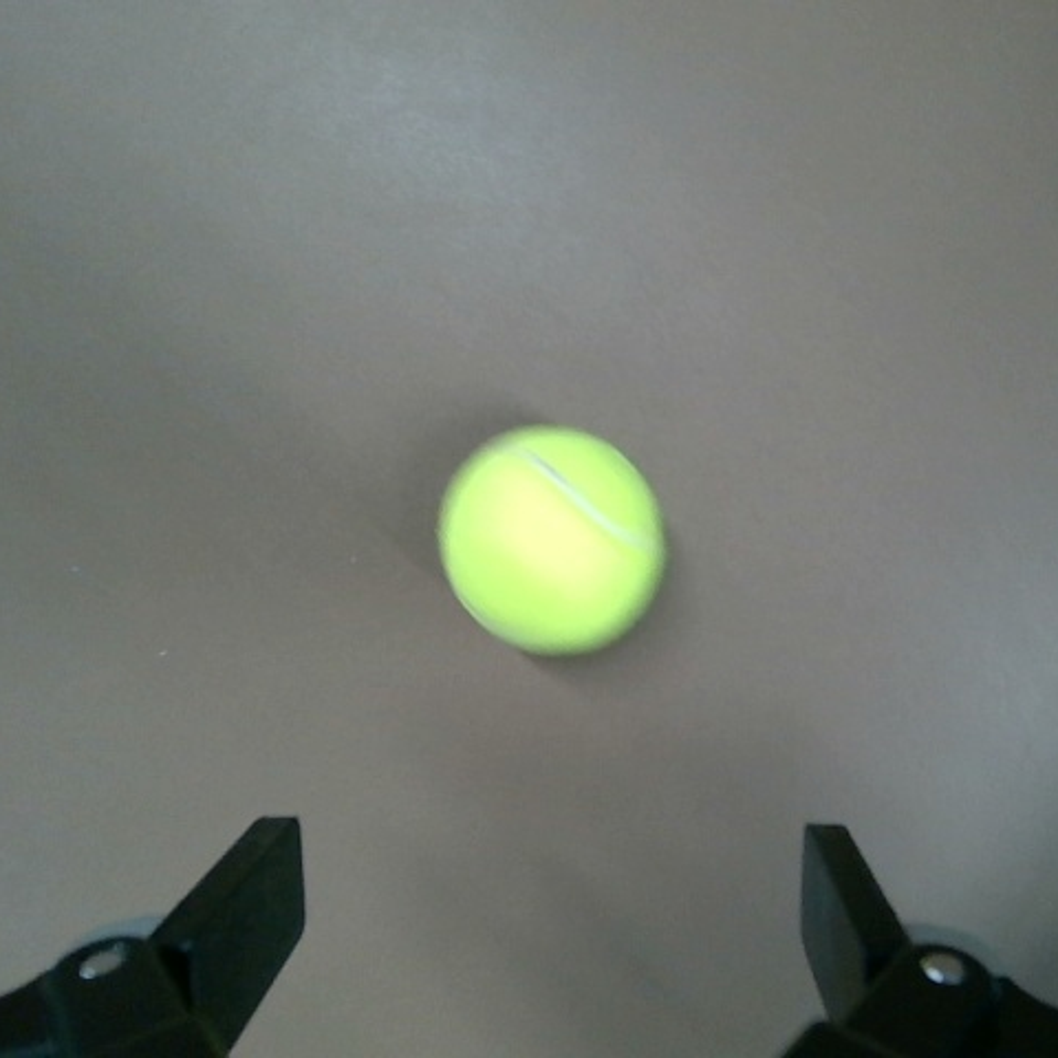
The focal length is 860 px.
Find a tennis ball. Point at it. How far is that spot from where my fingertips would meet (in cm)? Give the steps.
Where the fingertips would meet: pixel (560, 843), depth ~ 16.4 cm
Tennis ball: pixel (554, 541), depth ~ 24.6 cm
Ahead = object depth - fingertip depth = 24.6 - 16.4 = 8.2 cm
Right of the fingertips ~ -0.7 cm
Down from the fingertips ~ -5.7 cm
Straight-line distance = sqrt(ahead**2 + right**2 + down**2) = sqrt(8.2**2 + (-0.7)**2 + (-5.7)**2) = 10.0 cm
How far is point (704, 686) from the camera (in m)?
0.297
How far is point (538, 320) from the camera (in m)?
0.289
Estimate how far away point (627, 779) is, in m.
0.299
